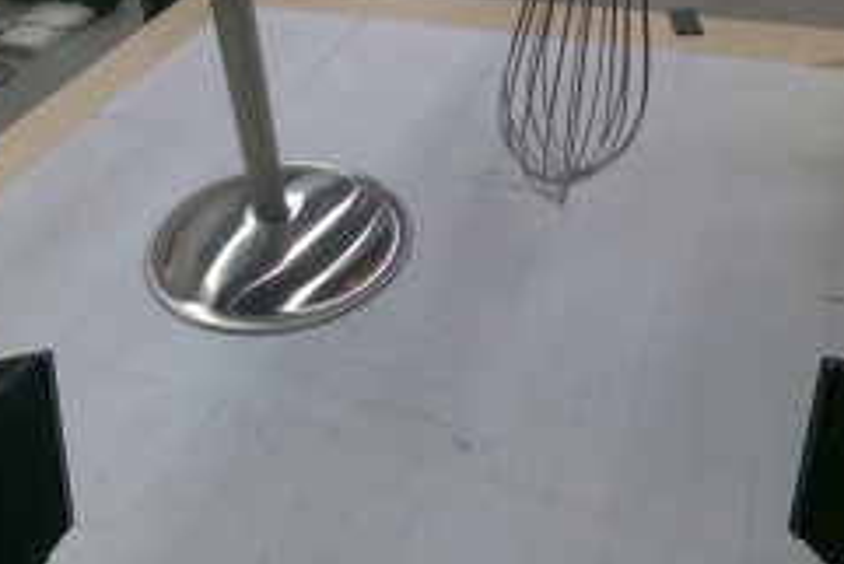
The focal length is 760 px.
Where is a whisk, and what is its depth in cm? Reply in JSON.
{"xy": [572, 96], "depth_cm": 51.0}
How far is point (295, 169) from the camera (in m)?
0.47
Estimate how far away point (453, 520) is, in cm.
29.8
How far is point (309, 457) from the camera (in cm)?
32.5
